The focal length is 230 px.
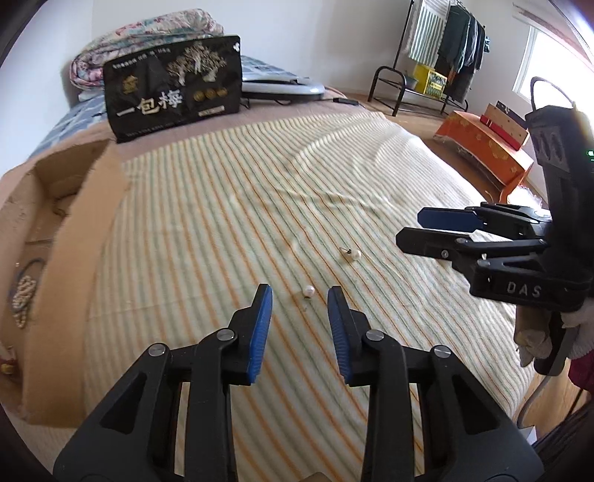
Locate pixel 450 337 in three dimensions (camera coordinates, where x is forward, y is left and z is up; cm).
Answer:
(14.5, -12.7, -8.7)

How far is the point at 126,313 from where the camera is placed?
0.403 feet

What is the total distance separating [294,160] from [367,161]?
0.104 m

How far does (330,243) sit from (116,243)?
19.3cm

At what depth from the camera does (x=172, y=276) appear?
150 millimetres

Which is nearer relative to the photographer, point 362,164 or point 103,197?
point 103,197

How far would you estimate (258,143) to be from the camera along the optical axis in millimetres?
283

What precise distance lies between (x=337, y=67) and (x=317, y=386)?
2.128 metres

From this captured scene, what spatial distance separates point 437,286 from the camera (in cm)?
17.9

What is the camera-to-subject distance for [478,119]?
1.203 m

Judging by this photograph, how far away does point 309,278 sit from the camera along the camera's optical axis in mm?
169

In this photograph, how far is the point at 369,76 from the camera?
68.90 inches

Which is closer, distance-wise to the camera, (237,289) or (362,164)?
(237,289)

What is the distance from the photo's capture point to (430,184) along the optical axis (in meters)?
0.291

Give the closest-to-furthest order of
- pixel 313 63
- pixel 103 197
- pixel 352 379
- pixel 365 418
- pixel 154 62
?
1. pixel 352 379
2. pixel 365 418
3. pixel 103 197
4. pixel 154 62
5. pixel 313 63

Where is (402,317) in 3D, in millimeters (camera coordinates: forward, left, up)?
(156, -82, -65)

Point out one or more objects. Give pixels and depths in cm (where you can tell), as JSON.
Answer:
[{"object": "striped bed cover", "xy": [208, 208], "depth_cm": 19.9}, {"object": "orange box", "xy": [483, 145], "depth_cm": 106.0}, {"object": "cardboard box", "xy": [85, 208]}, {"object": "pale bead string", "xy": [22, 297]}, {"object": "clothes rack", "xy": [446, 48]}]

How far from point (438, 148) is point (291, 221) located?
5.167 feet
